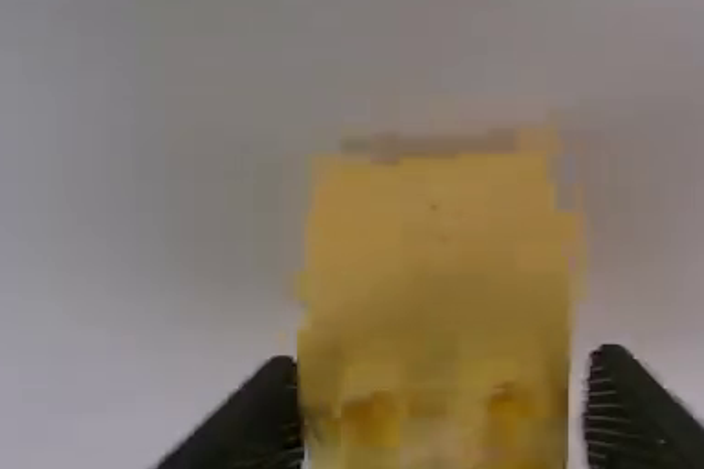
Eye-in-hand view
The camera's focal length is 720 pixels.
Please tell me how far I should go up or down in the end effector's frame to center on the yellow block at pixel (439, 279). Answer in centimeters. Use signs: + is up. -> 2.1
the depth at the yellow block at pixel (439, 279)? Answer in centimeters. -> 8.3
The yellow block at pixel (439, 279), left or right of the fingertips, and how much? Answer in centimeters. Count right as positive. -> -0.1
